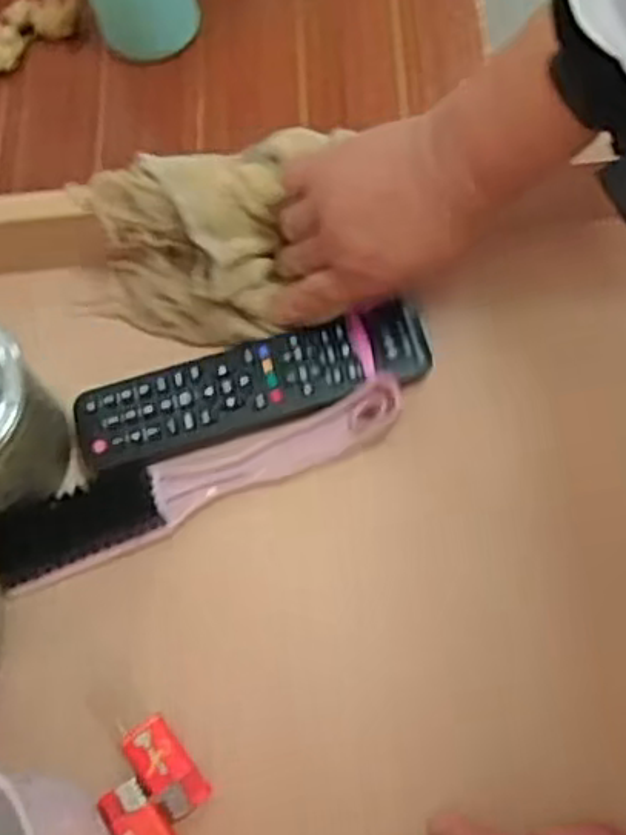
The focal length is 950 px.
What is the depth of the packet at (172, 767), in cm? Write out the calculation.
Opposite edges: (133, 726), (194, 810)
Physical span parallel to the image plane ~ 5.0 cm
Span in the image = sqrt((194 - 133)**2 + (810 - 726)**2) = 104 px
Depth = focal length * physical span / span in the image = 950 * 5.0 / 104 = 45.7 cm
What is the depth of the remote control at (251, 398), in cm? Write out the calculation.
Opposite edges: (78, 441), (427, 336)
Physical span parallel to the image plane ~ 20.1 cm
Span in the image = sqrt((427 - 78)**2 + (441 - 336)**2) = 364 px
Depth = focal length * physical span / span in the image = 950 * 20.1 / 364 = 52.5 cm
